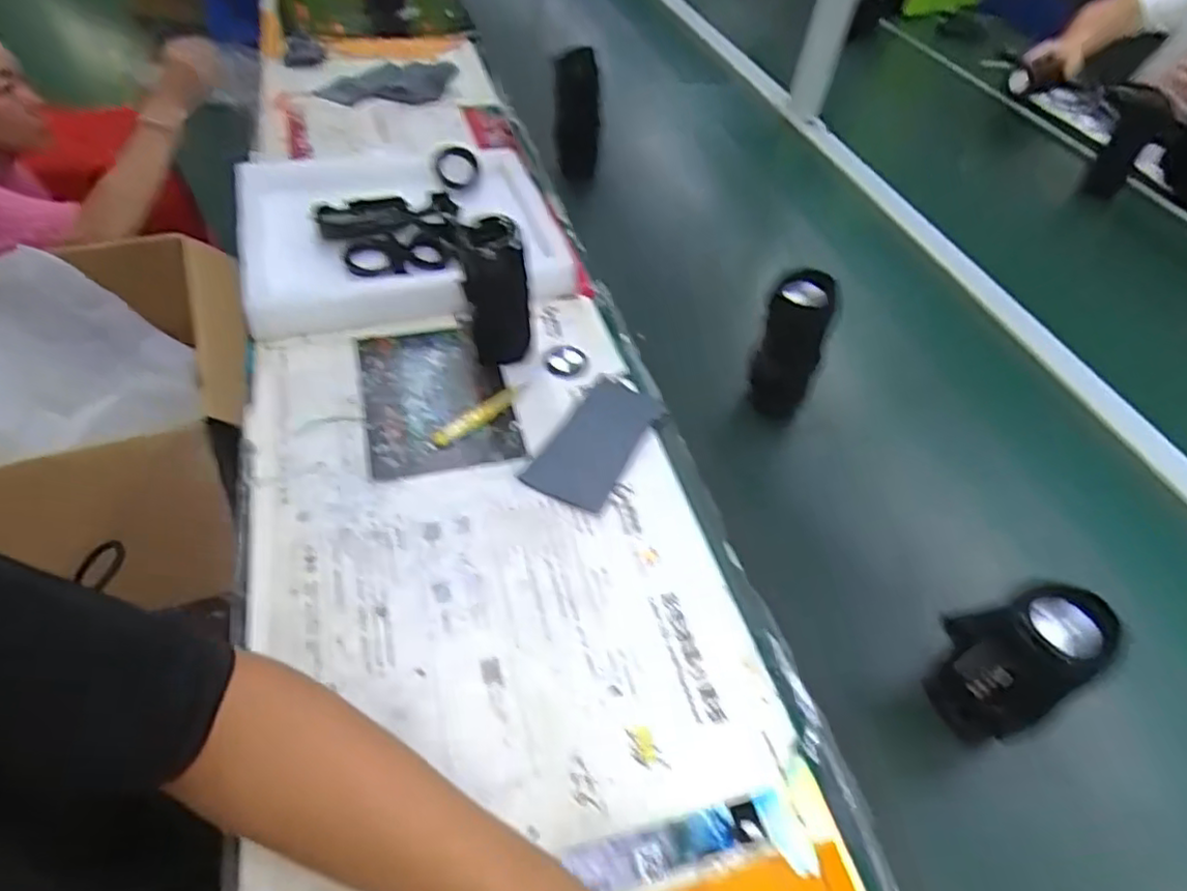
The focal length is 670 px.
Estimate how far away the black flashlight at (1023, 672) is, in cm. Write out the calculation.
Edge pixels: (926, 694), (1121, 623)
True span ≈ 14.4 cm
Span in pixels = √((1121 − 926)² + (694 − 623)²) = 208 px
Depth = focal length × true span ÷ span in pixels = 670 × 14.4 ÷ 208 = 46.4 cm
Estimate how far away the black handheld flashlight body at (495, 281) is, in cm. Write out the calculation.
Edge pixels: (486, 216), (506, 365)
True span ≈ 15.0 cm
Span in pixels = √((506 − 486)² + (365 − 216)²) = 150 px
Depth = focal length × true span ÷ span in pixels = 670 × 15.0 ÷ 150 = 67.0 cm
